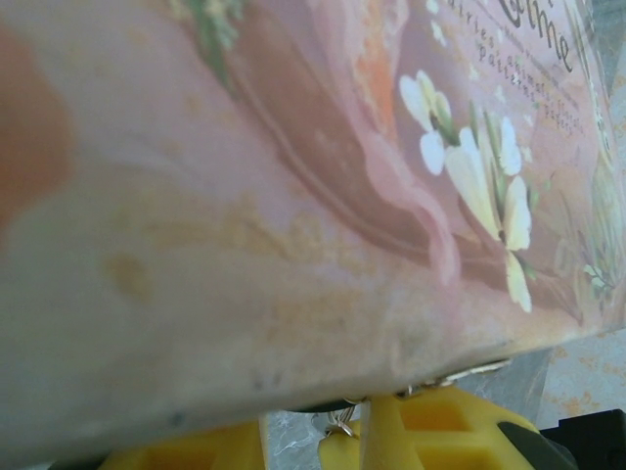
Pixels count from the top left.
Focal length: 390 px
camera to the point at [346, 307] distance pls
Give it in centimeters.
The estimated depth of the point at [346, 307] from the camera is 6.0 centimeters.
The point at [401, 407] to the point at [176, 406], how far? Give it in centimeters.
A straight line from the point at [401, 407] to the point at [176, 406] would be 4.3 centimeters long.
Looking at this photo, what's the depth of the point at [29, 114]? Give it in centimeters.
Seen from the camera, the point at [29, 114] lies at a depth of 4.1 centimeters.
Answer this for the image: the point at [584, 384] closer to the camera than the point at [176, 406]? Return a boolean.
false
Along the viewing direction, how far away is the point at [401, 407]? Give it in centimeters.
Relative to the camera, the point at [401, 407] sits at a depth of 7.0 centimeters.
